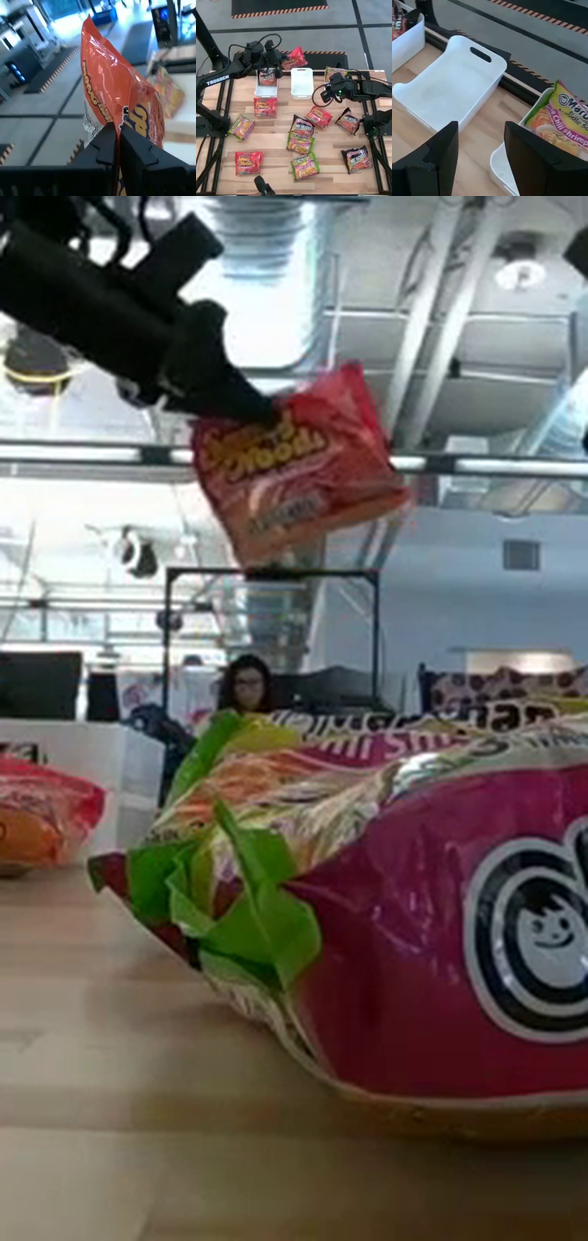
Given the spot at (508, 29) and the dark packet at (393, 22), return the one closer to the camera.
Of the spot at (508, 29) and the dark packet at (393, 22), the camera is closer to the dark packet at (393, 22).
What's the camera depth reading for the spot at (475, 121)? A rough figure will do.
The spot at (475, 121) is at a depth of 0.37 m.
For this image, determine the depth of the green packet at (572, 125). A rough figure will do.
The green packet at (572, 125) sits 0.31 m from the camera.
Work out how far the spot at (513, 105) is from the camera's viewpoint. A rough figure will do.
The estimated depth of the spot at (513, 105) from the camera is 0.40 m.
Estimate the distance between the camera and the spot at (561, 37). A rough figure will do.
From the lens, the spot at (561, 37) is about 1.93 m away.
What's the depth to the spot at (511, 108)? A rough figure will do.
The distance between the camera and the spot at (511, 108) comes out to 0.40 m.
